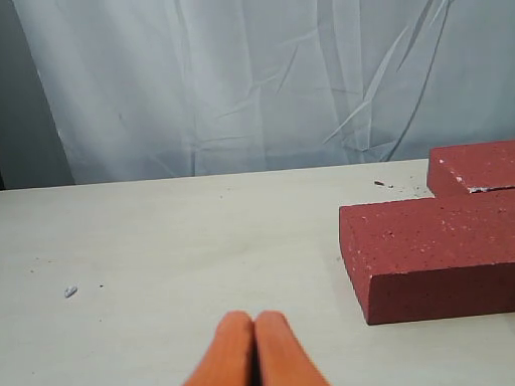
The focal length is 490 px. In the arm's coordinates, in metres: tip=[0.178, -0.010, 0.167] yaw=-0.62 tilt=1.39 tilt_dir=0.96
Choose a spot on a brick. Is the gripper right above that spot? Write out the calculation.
Brick: pixel (447, 256)
Going straight down, the gripper lands: below the image
Offset right in the image ≈ 0.149 m
Offset up in the image ≈ 0.230 m
Image right, in the arm's axes = (cos(yaw), sin(yaw)) = (cos(-0.62), sin(-0.62)) = (0.814, -0.581)
Image up, in the arm's axes = (-sin(yaw), cos(yaw)) = (0.581, 0.814)
Move = offset right * image right + offset up * image up = 0.149 * (0.814, -0.581) + 0.230 * (0.581, 0.814) = (0.255, 0.101) m
Goal = tip + move = (0.178, -0.010) + (0.255, 0.101) = (0.433, 0.091) m
Length of the move = sqrt(0.255^2 + 0.101^2) = 0.274 m
Lined up (within 0.02 m)? 0.274 >= 0.02, so no
